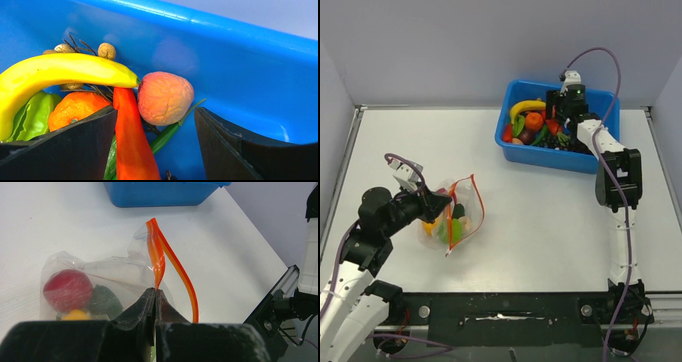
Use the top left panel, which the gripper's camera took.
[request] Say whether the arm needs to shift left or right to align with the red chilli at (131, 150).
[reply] Easy: left.
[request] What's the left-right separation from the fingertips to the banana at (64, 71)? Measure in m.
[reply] Probably 0.091 m left.
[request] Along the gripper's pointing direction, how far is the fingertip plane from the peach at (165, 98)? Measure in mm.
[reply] Around 15 mm forward.
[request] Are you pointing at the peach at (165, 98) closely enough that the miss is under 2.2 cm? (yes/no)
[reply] yes
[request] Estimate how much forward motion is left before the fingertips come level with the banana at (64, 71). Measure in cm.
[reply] About 3.5 cm.
